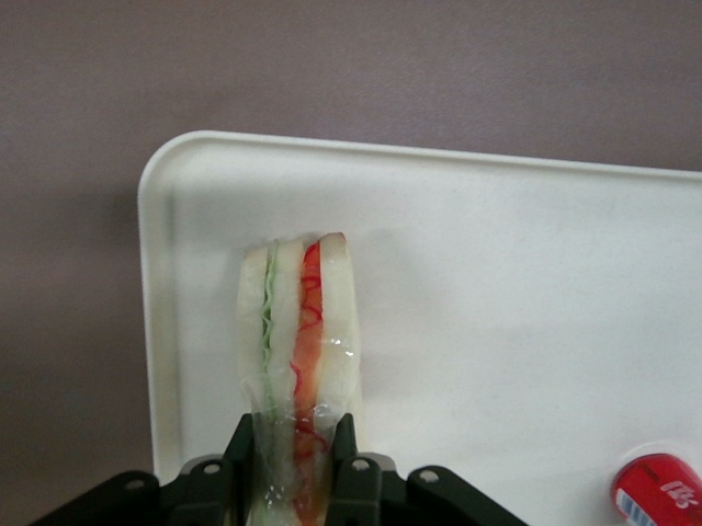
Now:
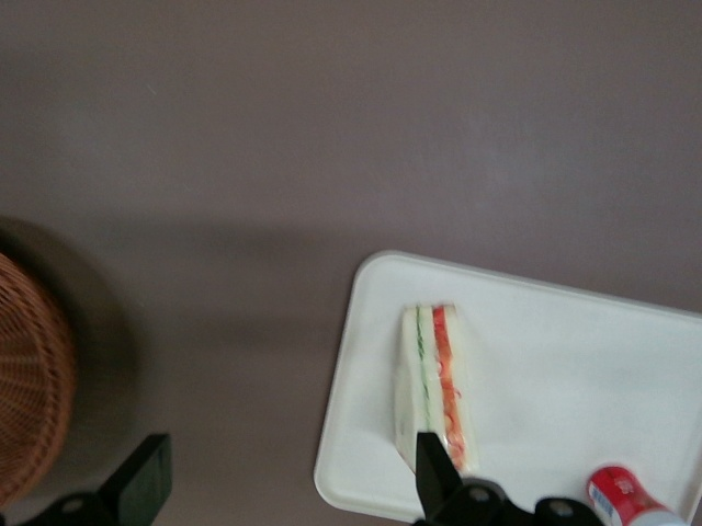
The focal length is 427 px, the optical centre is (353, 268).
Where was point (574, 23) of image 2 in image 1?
out of view
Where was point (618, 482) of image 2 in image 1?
[666, 486]
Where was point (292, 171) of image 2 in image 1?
out of view
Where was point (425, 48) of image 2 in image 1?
out of view
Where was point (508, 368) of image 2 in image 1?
[459, 322]
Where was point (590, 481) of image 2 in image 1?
[617, 486]
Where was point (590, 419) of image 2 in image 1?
[610, 386]
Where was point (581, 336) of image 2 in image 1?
[584, 248]
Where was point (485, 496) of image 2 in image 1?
on the gripper
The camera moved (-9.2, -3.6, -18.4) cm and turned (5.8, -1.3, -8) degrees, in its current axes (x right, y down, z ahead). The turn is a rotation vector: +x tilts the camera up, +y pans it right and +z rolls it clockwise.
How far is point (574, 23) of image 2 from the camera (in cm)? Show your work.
Same point in image 1: out of view, so can't triangulate
Depth: about 35.7 cm
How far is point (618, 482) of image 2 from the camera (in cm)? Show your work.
Same point in image 1: (666, 486)
Lens distortion: small
Without the rotation = (666, 486) rotated by (-5.8, 1.3, 8) degrees = (663, 595)
Disparity in y = 595 - 482 = 113 px
Pixels from centre = 595 - 268 = 327 px
Depth = (focal length * move down - pixels from centre * move ahead) / disparity = (427 * (-3.6) - 327 * (-18.4)) / 113 = (-1537.2 - (-6016.8)) / 113 = 4479.6 / 113 = 39.6 cm
